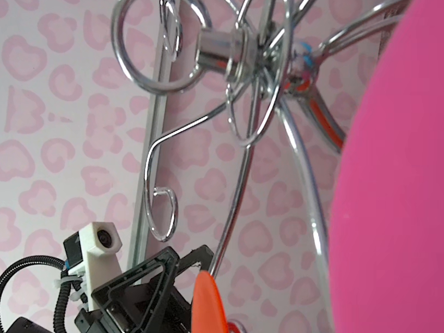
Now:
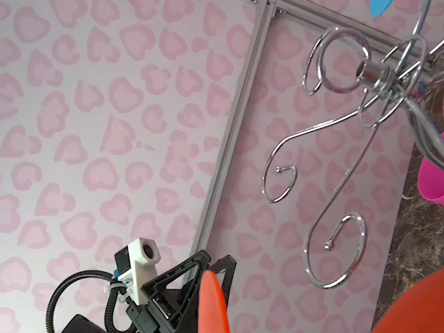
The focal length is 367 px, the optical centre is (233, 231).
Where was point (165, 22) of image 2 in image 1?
out of view
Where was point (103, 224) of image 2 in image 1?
[26, 218]
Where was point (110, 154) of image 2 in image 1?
[18, 134]
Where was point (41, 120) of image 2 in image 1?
out of view
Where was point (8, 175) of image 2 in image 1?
out of view
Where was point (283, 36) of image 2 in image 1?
out of view
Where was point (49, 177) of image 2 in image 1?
out of view
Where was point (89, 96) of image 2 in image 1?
out of view
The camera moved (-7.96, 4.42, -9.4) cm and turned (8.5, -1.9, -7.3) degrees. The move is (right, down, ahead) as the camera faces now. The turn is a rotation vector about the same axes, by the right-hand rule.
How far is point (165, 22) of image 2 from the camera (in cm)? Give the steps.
Same point in image 1: out of view, so can't triangulate
Estimated depth ≈ 80.0 cm
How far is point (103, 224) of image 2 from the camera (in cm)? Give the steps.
Same point in image 1: (26, 218)
Lens distortion: small
With the camera's turn undone = (26, 218) rotated by (-8.5, 1.9, 7.3) degrees = (41, 247)
Disparity in x = 41 − 103 = -62 px
Pixels from centre = 41 − 233 = -192 px
Depth = (focal length × move right − pixels from centre × move ahead) / disparity = (367 × (-7.96) − (-192) × (-9.4)) / (-62) = (-2921.32 − 1804.8) / (-62) = -4726.12 / (-62) = 76.2 cm
